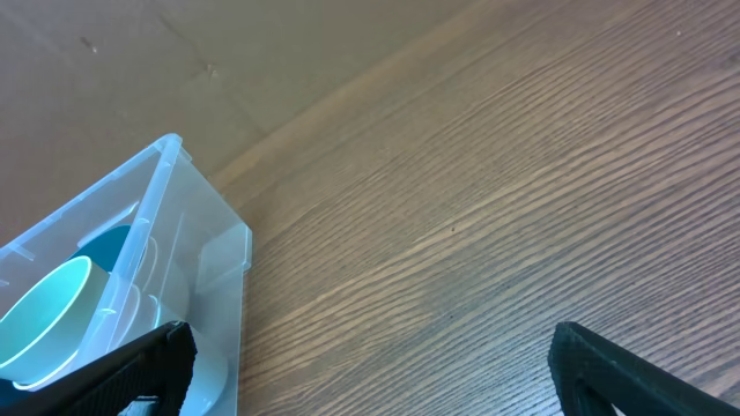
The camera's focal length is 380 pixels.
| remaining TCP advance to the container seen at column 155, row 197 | 18.8 centimetres. |
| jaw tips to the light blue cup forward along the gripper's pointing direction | 8.7 centimetres. |
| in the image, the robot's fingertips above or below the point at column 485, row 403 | Above. |
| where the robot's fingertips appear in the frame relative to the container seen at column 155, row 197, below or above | Below. |
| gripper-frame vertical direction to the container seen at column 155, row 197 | Down. |
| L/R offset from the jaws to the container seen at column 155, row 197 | 16.2 centimetres to the left. |
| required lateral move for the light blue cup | Left. |
